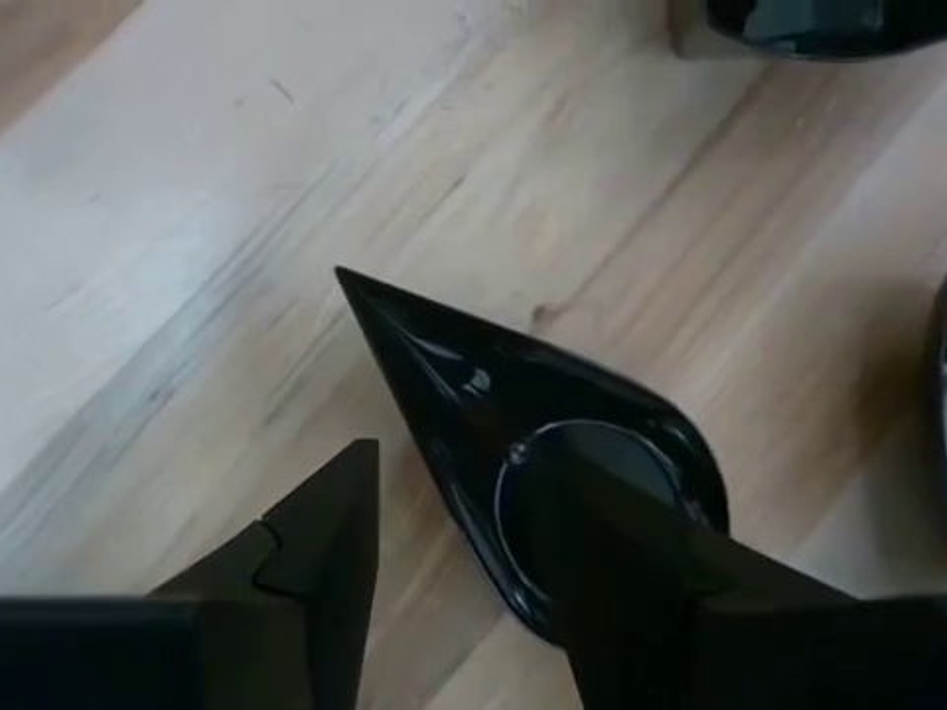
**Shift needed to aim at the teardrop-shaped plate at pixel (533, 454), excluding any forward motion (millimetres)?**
right: 12 millimetres, up: 6 millimetres

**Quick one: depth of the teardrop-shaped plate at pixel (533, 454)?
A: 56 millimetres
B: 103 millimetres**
B

